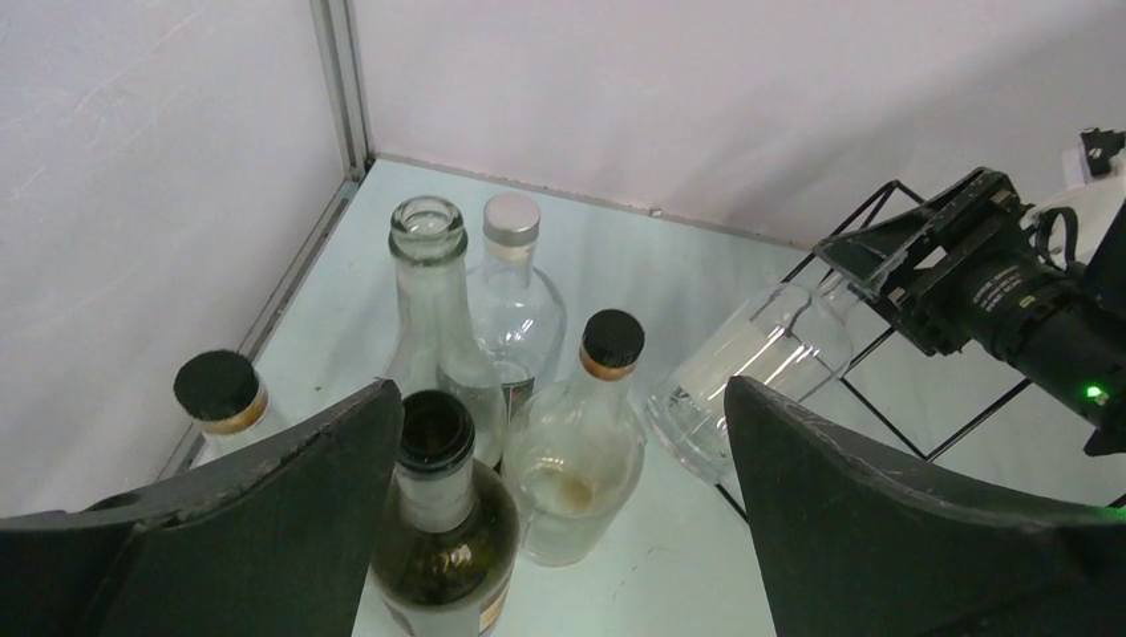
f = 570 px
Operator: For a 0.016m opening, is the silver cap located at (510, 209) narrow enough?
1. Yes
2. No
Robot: 2
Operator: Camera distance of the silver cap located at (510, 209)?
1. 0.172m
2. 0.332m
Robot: 2
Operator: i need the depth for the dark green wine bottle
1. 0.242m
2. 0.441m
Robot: 1
